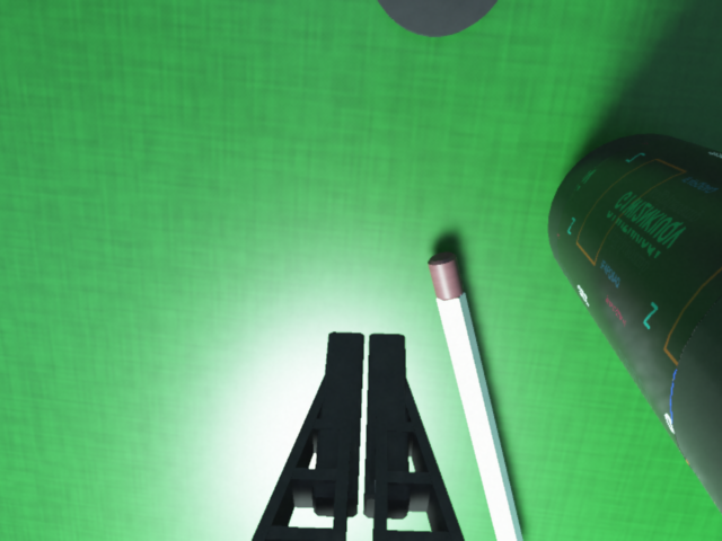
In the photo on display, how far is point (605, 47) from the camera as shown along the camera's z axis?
0.556ft

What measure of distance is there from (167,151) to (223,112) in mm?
24

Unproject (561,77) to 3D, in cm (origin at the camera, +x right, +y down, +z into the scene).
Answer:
(6.1, -5.9, 17.3)

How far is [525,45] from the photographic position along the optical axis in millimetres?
171

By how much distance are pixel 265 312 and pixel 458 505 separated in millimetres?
112

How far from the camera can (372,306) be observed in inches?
8.12

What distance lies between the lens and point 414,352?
211 mm

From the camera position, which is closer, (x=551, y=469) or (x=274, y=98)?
(x=274, y=98)

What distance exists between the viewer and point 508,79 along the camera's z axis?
6.89 inches

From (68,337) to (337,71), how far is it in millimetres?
145

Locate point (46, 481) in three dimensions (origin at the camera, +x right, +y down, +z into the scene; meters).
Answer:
(-0.136, 0.091, 0.250)

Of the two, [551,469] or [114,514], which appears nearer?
[551,469]

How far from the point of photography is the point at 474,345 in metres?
0.200

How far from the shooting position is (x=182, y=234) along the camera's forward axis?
0.669 ft

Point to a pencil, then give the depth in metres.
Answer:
(474, 392), 0.204 metres

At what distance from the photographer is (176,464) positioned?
240 millimetres

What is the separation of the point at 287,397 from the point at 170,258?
68mm

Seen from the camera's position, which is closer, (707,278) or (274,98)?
(707,278)
